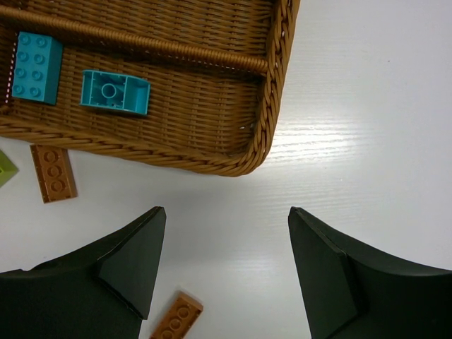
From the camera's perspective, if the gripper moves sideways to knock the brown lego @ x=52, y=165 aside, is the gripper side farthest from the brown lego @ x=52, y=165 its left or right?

Right.

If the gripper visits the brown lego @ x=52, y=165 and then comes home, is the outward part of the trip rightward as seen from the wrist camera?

No.

